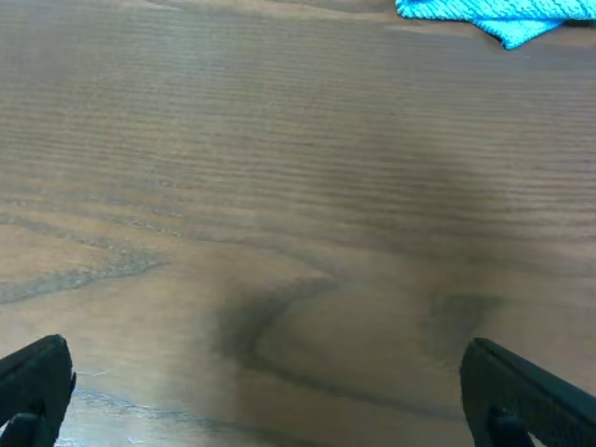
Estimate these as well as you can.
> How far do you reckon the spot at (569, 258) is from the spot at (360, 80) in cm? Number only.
14.8
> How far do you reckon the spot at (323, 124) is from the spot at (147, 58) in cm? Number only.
11.7
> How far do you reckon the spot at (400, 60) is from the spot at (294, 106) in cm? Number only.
7.8
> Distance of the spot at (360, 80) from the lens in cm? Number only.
25.0
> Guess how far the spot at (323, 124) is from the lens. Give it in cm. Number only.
23.3
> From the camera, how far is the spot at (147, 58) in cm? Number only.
24.1
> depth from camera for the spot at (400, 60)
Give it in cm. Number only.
26.0
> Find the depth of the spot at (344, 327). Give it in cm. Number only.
18.5
